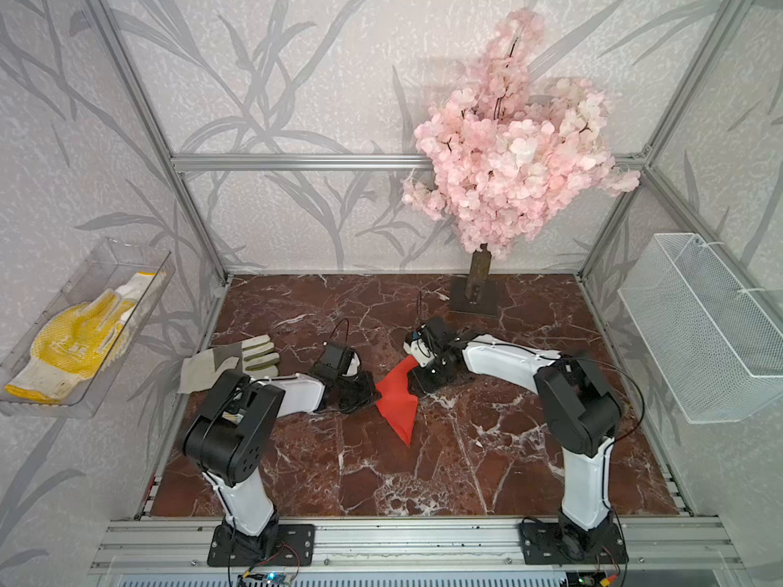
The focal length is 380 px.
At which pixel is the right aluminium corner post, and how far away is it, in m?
(733, 8), 0.716 m
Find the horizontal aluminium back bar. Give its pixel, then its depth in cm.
(184, 163), 95.4 cm
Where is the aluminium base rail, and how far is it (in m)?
(128, 546), 0.769 m
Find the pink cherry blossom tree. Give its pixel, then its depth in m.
(509, 159), 0.610 m
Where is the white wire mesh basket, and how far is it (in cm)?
(726, 363), 61.9 cm
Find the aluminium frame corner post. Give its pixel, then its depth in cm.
(104, 3), 71.8 cm
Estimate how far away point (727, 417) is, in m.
0.706
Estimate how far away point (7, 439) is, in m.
0.576
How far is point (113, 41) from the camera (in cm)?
74.7
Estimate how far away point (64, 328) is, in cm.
63.8
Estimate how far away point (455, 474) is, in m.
0.840
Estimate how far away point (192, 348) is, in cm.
110.7
